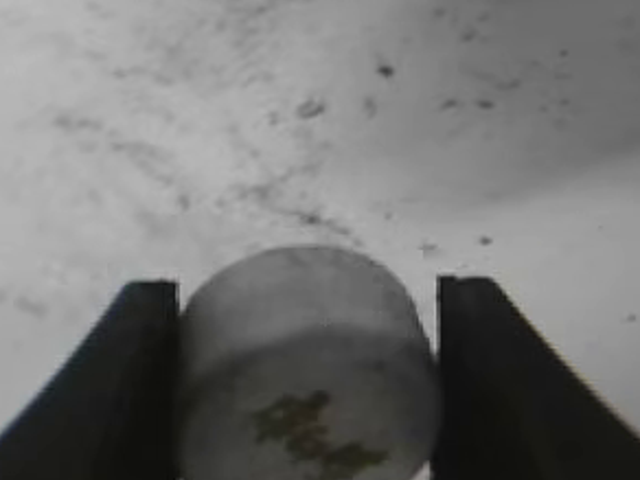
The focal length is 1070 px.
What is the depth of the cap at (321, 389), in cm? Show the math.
True size ≈ 2.6 cm
Edges: (180, 389), (439, 389)
Size in pixels = 439 - 180 = 259 px
Depth = focal length * true size / size in pixels = 1070 * 2.6 / 259 = 10.7 cm
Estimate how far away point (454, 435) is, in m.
0.10
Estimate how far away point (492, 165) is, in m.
0.15
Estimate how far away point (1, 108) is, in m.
0.16
